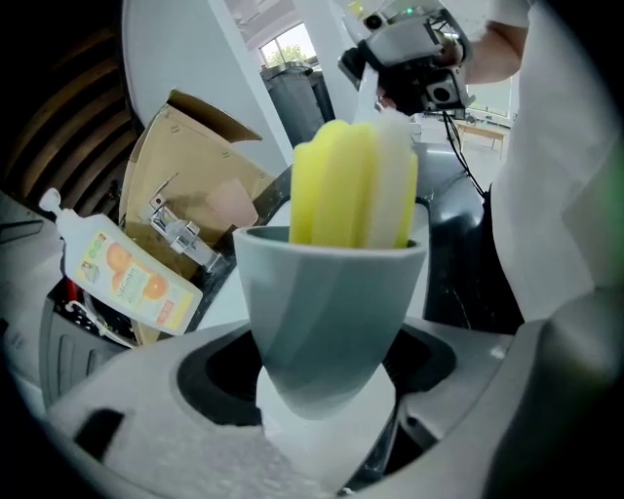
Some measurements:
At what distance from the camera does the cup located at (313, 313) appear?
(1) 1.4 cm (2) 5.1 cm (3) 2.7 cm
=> (2)
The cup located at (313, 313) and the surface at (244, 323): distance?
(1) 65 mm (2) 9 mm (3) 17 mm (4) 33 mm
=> (1)
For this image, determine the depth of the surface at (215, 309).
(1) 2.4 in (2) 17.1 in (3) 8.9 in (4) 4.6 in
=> (3)
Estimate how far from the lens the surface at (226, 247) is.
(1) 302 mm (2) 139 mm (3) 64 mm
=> (1)
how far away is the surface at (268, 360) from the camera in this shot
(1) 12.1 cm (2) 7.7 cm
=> (2)
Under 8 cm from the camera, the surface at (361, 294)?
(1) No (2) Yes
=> (2)
